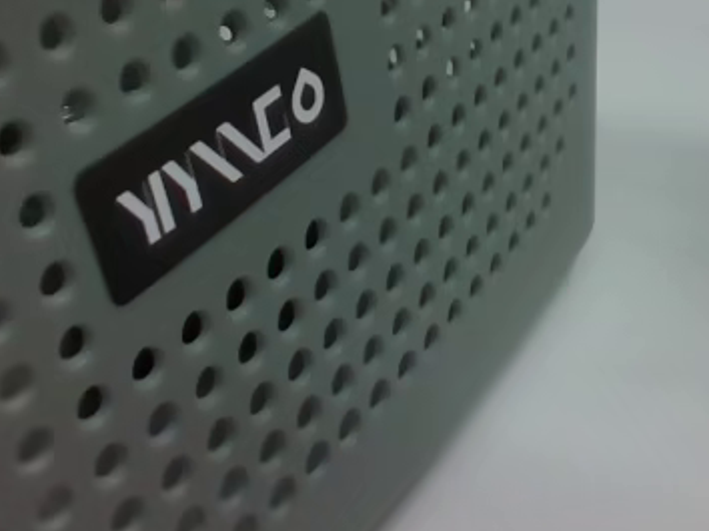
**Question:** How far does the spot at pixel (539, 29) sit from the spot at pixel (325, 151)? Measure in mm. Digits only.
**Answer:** 87

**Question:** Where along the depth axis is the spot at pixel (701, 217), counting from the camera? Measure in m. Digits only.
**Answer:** 0.352

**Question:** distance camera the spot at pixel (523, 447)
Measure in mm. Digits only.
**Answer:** 277

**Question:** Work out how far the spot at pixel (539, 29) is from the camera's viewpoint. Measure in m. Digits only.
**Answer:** 0.271

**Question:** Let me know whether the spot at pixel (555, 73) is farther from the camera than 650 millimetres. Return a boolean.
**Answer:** false

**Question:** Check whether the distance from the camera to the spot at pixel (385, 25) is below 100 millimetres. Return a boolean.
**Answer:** false

